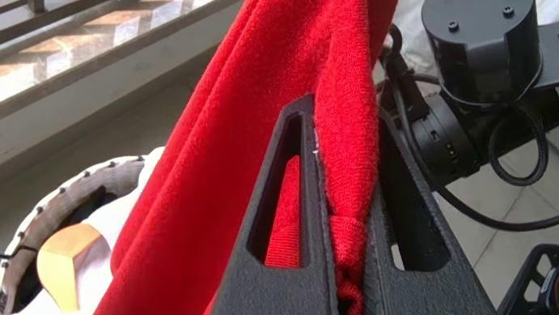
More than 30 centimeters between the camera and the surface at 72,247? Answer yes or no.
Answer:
yes
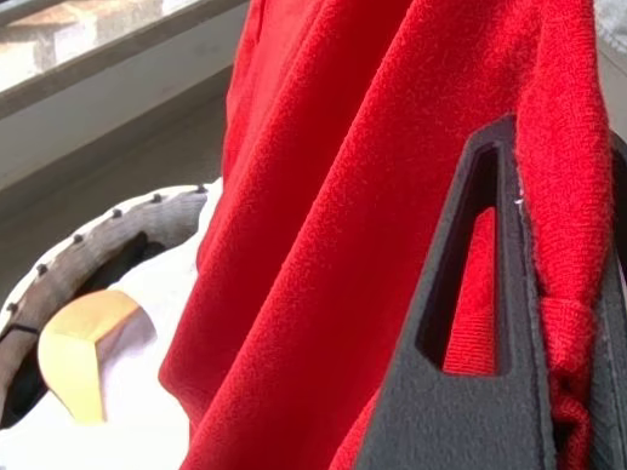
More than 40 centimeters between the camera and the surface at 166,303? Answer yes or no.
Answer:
yes
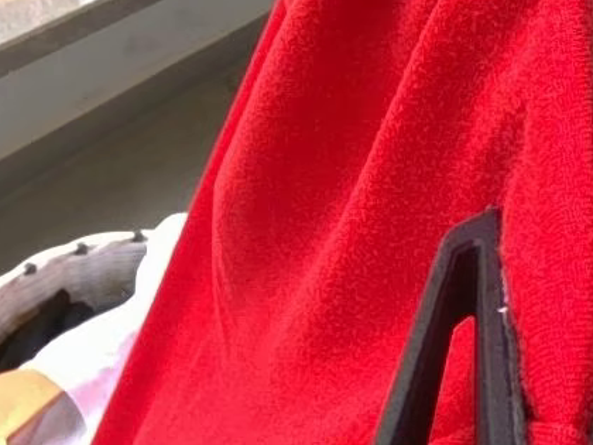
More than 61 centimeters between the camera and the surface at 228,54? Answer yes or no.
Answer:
yes
